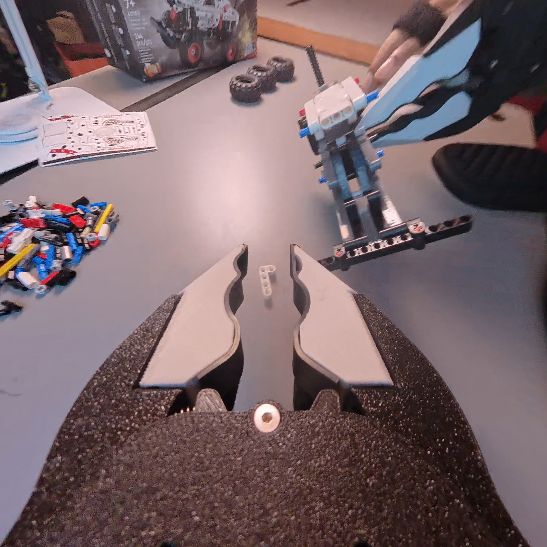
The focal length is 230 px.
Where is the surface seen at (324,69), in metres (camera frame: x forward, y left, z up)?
(0.499, -0.110, 0.445)

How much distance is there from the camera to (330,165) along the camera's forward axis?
19.8 centimetres

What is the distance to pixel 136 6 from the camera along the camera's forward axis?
1.116ft

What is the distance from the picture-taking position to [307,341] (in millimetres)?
76

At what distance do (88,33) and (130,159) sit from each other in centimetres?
233.3

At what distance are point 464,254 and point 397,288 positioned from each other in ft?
0.33

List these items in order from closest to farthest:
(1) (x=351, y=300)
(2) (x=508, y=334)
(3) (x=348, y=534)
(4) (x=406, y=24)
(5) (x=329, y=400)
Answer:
(3) (x=348, y=534)
(5) (x=329, y=400)
(1) (x=351, y=300)
(4) (x=406, y=24)
(2) (x=508, y=334)

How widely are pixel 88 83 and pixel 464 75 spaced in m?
0.55

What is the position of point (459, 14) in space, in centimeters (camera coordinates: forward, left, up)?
(16.0, -12.9, 18.1)

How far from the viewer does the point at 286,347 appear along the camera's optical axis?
187mm

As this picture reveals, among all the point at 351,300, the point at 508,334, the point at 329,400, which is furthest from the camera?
the point at 508,334

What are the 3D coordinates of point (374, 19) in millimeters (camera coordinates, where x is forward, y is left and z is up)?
(614, -270, 679)

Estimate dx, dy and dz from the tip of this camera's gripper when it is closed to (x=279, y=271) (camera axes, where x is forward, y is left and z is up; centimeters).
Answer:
(7.2, -0.6, -1.2)

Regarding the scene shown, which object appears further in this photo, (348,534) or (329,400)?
(329,400)

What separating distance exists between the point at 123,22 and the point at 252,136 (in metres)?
0.26

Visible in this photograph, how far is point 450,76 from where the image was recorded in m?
0.18

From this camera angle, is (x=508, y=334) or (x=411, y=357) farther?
(x=508, y=334)

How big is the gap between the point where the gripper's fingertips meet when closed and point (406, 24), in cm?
21.6

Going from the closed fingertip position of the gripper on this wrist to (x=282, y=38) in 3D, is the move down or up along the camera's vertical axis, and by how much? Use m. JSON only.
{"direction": "up", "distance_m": 0.562}

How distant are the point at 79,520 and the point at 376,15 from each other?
3.373 ft

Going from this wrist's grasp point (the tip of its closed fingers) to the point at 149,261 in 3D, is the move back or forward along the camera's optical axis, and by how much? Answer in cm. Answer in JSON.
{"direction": "forward", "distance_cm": 6.7}

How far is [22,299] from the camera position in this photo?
7.52 inches

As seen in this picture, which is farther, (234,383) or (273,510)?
(234,383)

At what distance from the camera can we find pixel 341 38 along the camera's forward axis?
51.3 cm

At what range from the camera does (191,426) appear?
0.166 ft

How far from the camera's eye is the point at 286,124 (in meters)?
0.37

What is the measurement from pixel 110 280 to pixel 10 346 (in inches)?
3.06
